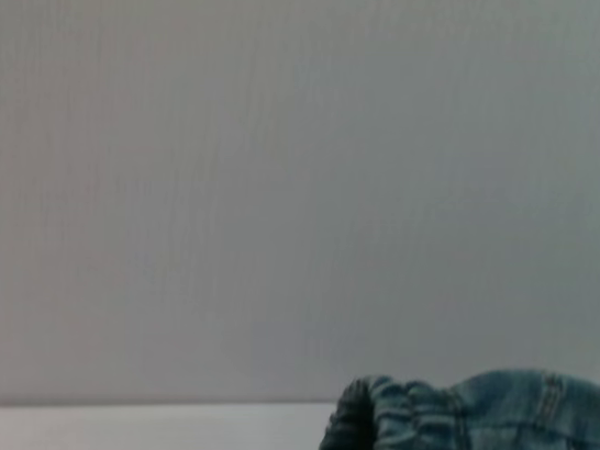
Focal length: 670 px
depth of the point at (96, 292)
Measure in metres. 0.319 m.
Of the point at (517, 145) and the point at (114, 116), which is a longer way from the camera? The point at (517, 145).
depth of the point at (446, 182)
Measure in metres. 0.331 m.
